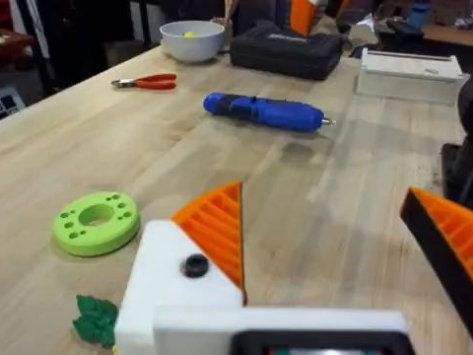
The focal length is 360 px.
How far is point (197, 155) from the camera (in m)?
0.53
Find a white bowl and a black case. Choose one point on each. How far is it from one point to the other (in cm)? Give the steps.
White bowl: at (192, 49), depth ~ 81.7 cm
Black case: at (271, 49), depth ~ 78.7 cm
Difference in the image plane ~ 17.7 cm
Depth difference = 81.7 - 78.7 = 3.0 cm
Straight-line distance = sqrt(difference in the image plane**2 + depth difference**2) = sqrt(17.7**2 + 3.0**2) = 18.0 cm
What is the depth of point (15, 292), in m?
0.34
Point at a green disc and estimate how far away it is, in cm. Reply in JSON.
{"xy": [96, 223], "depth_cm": 41.0}
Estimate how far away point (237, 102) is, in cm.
60.5
